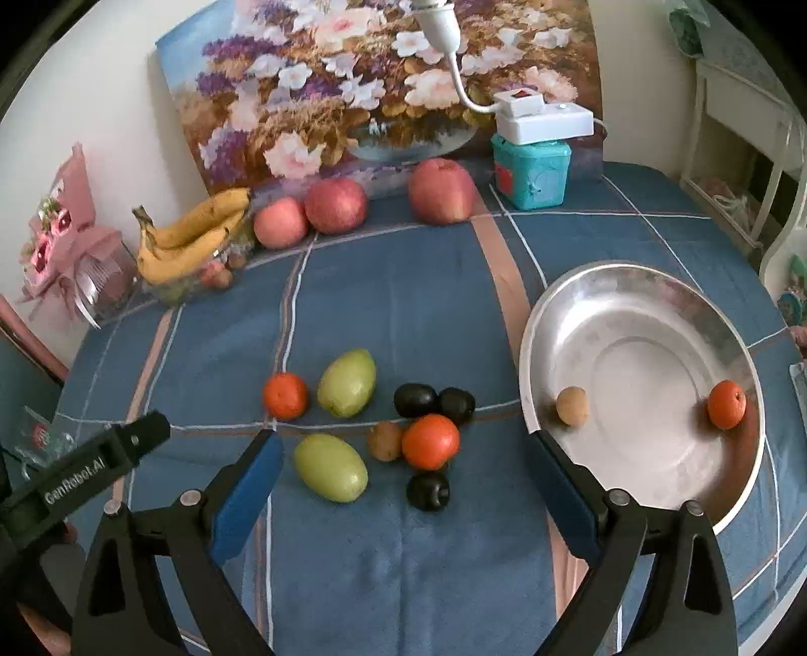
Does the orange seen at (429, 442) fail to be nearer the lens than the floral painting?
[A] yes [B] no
B
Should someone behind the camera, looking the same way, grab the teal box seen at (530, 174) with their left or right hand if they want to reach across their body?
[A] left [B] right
A
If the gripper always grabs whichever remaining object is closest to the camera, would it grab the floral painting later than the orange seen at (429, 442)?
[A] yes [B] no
A
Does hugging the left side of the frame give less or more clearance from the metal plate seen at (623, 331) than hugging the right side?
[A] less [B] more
B
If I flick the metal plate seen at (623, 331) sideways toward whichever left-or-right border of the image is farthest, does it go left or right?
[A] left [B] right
A
